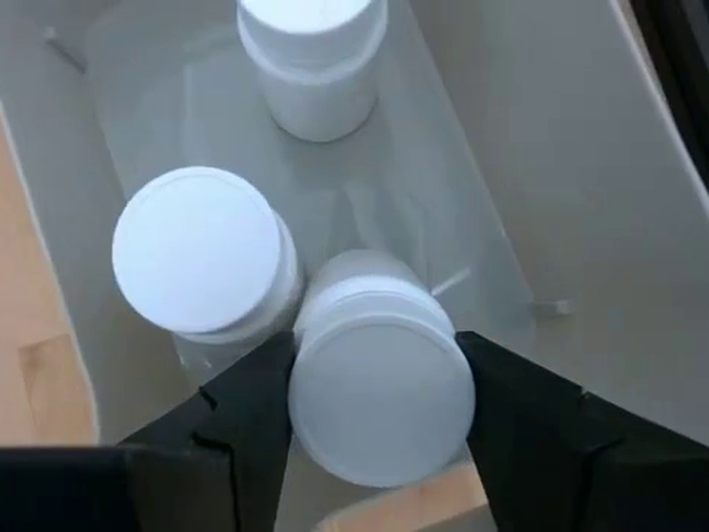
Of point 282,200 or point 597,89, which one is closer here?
point 597,89

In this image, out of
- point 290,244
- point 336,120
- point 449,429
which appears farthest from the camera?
point 336,120

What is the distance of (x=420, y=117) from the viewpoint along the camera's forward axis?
179mm

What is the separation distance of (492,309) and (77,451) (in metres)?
0.156

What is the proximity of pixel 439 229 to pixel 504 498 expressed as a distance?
0.108m

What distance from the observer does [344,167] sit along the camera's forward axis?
0.176m

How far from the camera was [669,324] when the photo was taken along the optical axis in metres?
0.109

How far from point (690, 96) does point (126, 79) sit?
210 mm

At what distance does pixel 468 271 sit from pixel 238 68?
0.116 m

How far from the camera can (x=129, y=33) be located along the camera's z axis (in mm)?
177

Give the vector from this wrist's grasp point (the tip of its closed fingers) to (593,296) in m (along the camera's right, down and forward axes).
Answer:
(0.065, -0.011, 0.029)

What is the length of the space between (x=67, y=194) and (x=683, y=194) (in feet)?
0.506

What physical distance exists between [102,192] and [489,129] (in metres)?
0.133

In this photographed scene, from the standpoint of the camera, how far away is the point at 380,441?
87mm

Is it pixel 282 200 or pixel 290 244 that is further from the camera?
pixel 282 200

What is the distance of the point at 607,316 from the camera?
0.434ft

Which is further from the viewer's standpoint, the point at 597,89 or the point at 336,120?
the point at 336,120

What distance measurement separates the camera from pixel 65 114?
0.149 m

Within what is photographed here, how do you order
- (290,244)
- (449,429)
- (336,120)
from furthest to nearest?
(336,120), (290,244), (449,429)

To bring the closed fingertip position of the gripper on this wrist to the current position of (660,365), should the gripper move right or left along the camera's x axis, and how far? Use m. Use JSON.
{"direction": "right", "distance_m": 0.067}

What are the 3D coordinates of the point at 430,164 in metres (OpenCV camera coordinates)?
(0.028, -0.037, 0.177)

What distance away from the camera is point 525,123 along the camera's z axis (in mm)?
143

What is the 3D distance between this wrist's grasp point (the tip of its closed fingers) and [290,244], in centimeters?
3.1

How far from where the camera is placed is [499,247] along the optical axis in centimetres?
17.5

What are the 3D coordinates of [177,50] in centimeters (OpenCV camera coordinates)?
(-6.9, -8.3, 17.8)

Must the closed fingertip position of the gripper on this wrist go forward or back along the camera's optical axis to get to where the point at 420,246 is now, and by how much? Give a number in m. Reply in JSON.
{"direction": "forward", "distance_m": 0.065}

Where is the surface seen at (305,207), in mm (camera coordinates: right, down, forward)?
(-19, -22, 174)
